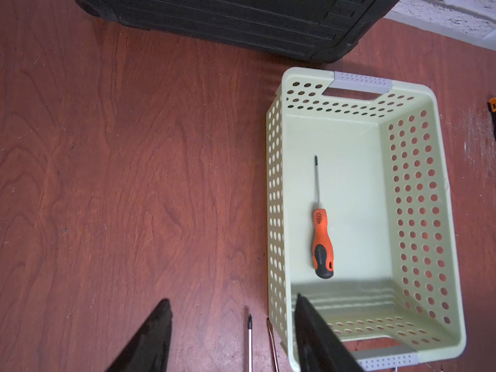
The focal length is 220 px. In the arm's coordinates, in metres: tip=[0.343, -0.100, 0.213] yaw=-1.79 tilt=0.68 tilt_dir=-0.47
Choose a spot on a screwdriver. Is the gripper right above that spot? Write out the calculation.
Screwdriver: pixel (321, 248)
Spot straight below the gripper: (207, 247)
Error right in the picture ≈ 0.147 m
Error up in the picture ≈ -0.002 m
Picture right, in the arm's axes = (cos(yaw), sin(yaw)) = (cos(-1.79), sin(-1.79)) = (-0.217, -0.976)
Picture up, in the arm's axes = (-sin(yaw), cos(yaw)) = (0.976, -0.217)
Move = error right * picture right + error up * picture up = 0.147 * (-0.217, -0.976) + (-0.002) * (0.976, -0.217) = (-0.034, -0.143) m
Target = tip + move = (0.343, -0.100) + (-0.034, -0.143) = (0.309, -0.243) m
Length of the move = sqrt((-0.034)^2 + (-0.143)^2) = 0.147 m
Lined up (within 0.02 m)? 0.147 >= 0.02, so no
